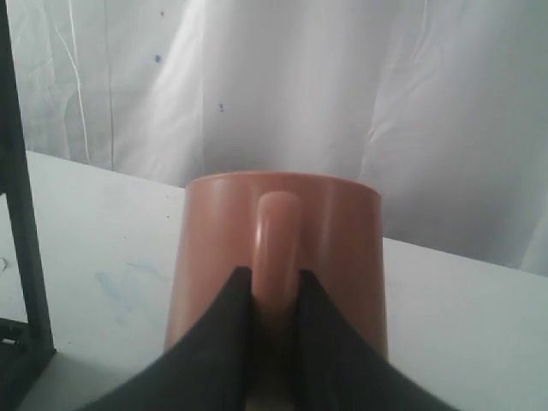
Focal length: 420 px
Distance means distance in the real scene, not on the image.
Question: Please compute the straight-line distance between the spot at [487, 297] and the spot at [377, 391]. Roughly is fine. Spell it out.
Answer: Forty-five centimetres.

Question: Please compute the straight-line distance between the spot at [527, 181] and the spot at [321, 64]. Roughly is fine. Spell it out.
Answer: Thirty-one centimetres.

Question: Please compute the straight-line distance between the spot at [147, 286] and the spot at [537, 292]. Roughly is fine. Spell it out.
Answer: Forty-two centimetres.

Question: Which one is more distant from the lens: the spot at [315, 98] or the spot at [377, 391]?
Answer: The spot at [315, 98].

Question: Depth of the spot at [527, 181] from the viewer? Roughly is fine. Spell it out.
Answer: Fifty-six centimetres.

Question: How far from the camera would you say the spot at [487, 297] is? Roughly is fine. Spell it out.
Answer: Forty-six centimetres.

